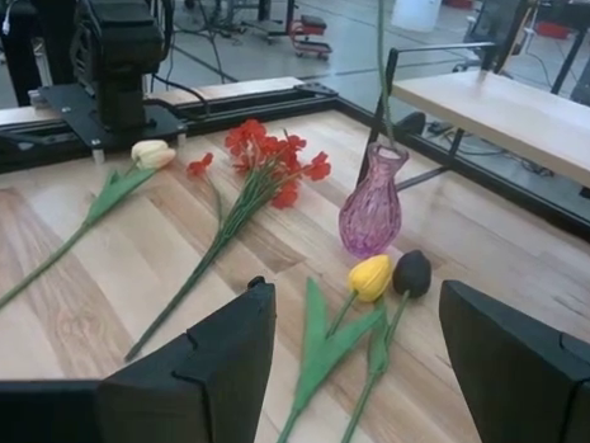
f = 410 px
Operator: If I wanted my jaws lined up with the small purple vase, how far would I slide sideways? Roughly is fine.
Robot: right by 4 centimetres
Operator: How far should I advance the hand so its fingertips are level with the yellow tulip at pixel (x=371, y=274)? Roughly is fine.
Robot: 22 centimetres
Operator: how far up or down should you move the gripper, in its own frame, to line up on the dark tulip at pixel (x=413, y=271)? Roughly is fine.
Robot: down by 11 centimetres
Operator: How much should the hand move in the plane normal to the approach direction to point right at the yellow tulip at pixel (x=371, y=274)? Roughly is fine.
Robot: right by 3 centimetres, down by 11 centimetres
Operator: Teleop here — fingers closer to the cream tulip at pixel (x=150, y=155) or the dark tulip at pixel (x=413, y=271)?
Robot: the dark tulip
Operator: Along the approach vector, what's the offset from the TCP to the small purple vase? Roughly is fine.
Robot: 27 centimetres
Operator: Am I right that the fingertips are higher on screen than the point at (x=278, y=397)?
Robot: yes
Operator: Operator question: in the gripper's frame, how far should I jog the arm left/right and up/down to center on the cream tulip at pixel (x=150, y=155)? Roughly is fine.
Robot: left by 21 centimetres, down by 4 centimetres
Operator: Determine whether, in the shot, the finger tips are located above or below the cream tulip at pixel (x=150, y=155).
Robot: below
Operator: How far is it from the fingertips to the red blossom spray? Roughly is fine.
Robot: 42 centimetres
